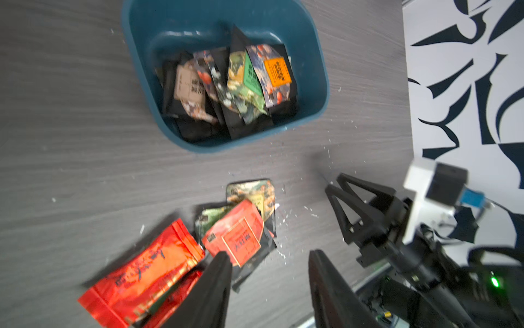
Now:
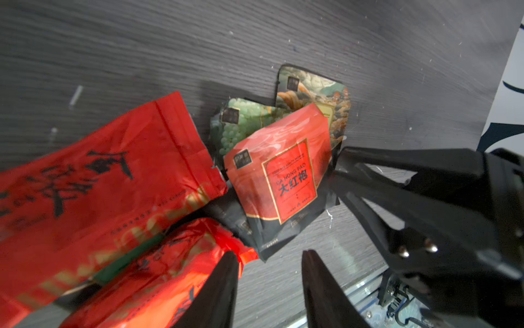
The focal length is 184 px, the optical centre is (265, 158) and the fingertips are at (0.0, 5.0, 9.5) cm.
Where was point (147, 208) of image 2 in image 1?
[171, 270]
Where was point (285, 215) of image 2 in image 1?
[242, 261]
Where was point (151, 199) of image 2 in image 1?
[173, 266]
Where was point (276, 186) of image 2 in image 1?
[232, 246]
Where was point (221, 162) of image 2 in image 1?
[201, 242]
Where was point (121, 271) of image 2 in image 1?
[161, 304]
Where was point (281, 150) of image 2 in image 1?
[231, 227]
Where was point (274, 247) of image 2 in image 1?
[239, 282]
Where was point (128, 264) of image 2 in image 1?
[165, 300]
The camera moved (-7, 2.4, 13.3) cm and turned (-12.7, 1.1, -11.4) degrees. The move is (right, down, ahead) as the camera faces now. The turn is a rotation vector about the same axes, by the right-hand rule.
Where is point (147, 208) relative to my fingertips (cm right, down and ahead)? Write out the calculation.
In image 1: (171, 270)
Lens distortion: small
Corrected for the turn = (171, 270) rotated by (12.7, -1.1, 11.4) degrees = (160, 202)
Parallax in x = 160 - 147 = 13 px
Pixels from centre = 160 - 265 = -105 px
Depth = (focal length × move right - pixels from centre × move ahead) / parallax = (184 × (-7) - (-105) × 13.3) / 13 = (-1288 - (-1396.5)) / 13 = 108.5 / 13 = 8.3 cm
Right of the camera = (x - centre x) × depth / focal length = (147 - 265) × 8.3 / 184 = -5.3 cm
Down from the camera = (y - centre y) × depth / focal length = (208 - 158) × 8.3 / 184 = 2.3 cm
From the fingertips = (right, down, depth) - fingertips = (-5.3, 2.3, 8.3) - (0.0, 5.0, 9.5) = (-5.3, -2.7, -1.2) cm
Would the fingertips close on that exact spot? no
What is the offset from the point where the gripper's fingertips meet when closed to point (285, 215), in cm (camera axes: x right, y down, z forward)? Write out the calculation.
In image 1: (242, 261)
Lens distortion: small
Corrected for the turn = (242, 261) rotated by (12.7, -1.1, 11.4) degrees = (226, 207)
Parallax in x = 226 - 285 = -59 px
Pixels from centre = 226 - 265 = -39 px
Depth = (focal length × move right - pixels from centre × move ahead) / parallax = (184 × (-7) - (-39) × 13.3) / (-59) = (-1288 - (-518.7)) / (-59) = -769.3 / (-59) = 13.0 cm
Right of the camera ≈ 1.4 cm
Down from the camera ≈ 3.8 cm
From the fingertips = (right, down, depth) - fingertips = (1.4, 3.8, 13.0) - (0.0, 5.0, 9.5) = (1.4, -1.2, 3.5) cm
Would the fingertips close on that exact spot? no
